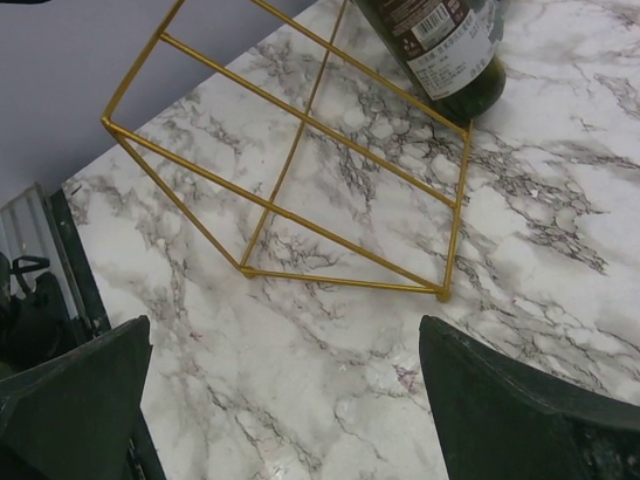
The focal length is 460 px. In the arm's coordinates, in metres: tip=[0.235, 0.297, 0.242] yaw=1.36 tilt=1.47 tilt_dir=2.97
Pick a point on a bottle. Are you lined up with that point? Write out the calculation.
Bottle: at (428, 25)
Where the gripper would land if lowered vertically: (393, 464)
Gap right in the picture ≈ 0.086 m
Gap up in the picture ≈ 0.303 m
Picture right, in the arm's axes = (cos(yaw), sin(yaw)) = (cos(1.36), sin(1.36)) = (0.209, 0.978)
Picture up, in the arm's axes = (-sin(yaw), cos(yaw)) = (-0.978, 0.209)
Move = gap right · picture right + gap up · picture up = 0.086 · (0.209, 0.978) + 0.303 · (-0.978, 0.209) = (-0.278, 0.147) m
Target = tip + move = (0.235, 0.297) + (-0.278, 0.147) = (-0.043, 0.444) m
Length of the move = √((-0.278)² + 0.147²) = 0.314 m
Lined up (within 0.02 m)? 0.314 ≥ 0.02, so no
